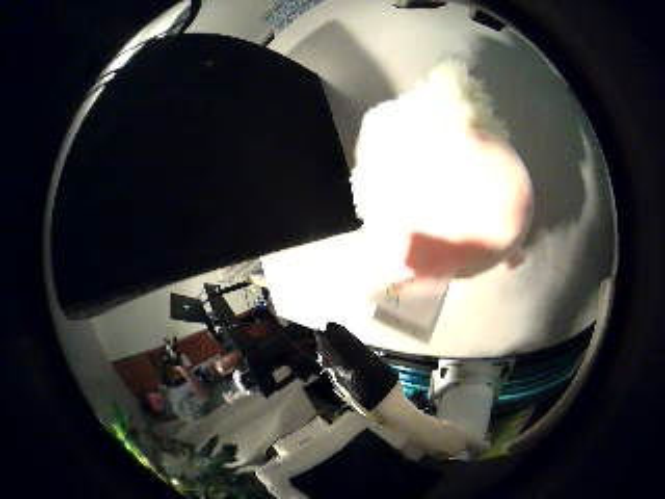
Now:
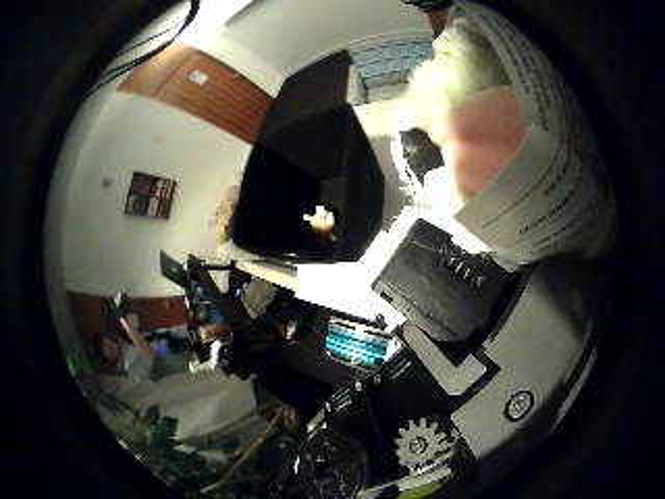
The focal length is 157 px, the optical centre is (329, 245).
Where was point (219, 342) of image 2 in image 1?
[238, 371]
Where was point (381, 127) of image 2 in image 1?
[299, 39]
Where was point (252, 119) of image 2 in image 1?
hidden
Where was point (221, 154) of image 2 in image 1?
hidden
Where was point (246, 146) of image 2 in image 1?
hidden
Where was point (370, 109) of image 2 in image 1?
[285, 36]
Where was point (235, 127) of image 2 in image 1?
hidden
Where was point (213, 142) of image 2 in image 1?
hidden
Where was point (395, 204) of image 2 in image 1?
[355, 99]
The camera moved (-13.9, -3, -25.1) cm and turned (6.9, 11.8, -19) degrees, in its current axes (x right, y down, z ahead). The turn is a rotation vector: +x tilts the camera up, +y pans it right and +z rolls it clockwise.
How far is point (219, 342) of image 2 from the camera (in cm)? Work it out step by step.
In image 1: (238, 371)
Lens distortion: too large to triangulate
Estimated depth ≈ 60.4 cm
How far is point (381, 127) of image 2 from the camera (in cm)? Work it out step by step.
In image 1: (299, 39)
Lens distortion: too large to triangulate
Estimated depth ≈ 47.0 cm
